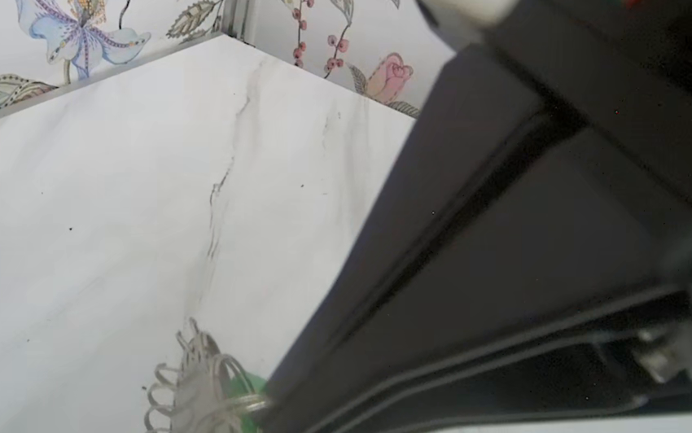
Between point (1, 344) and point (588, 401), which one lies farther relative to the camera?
point (1, 344)

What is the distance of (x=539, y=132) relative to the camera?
0.290ft

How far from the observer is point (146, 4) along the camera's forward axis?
65.1 cm

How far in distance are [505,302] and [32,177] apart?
449 millimetres

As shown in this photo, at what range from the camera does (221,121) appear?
1.892ft

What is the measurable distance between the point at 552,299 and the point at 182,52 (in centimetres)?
68.3

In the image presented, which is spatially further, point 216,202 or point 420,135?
point 216,202

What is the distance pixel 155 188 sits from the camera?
461mm

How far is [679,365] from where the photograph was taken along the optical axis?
0.108 metres

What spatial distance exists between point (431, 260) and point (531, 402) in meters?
0.041

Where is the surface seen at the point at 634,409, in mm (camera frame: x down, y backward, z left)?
(32, -120, -50)

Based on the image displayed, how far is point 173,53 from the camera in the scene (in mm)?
739

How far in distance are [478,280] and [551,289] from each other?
0.010m

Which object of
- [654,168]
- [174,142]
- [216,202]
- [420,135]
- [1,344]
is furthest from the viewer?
[174,142]

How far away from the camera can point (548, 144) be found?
0.090 m

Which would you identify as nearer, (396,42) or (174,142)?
(174,142)

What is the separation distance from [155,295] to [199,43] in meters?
0.442

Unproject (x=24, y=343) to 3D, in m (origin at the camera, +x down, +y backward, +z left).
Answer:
(0.076, -0.312, 0.202)

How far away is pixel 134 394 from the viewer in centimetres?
31.4

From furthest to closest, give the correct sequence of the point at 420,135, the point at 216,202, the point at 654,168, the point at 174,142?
the point at 174,142, the point at 216,202, the point at 420,135, the point at 654,168

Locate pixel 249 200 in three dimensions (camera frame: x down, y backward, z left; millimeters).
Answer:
(-14, -489, 89)

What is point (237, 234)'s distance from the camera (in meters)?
0.449

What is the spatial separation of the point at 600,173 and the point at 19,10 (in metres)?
0.575
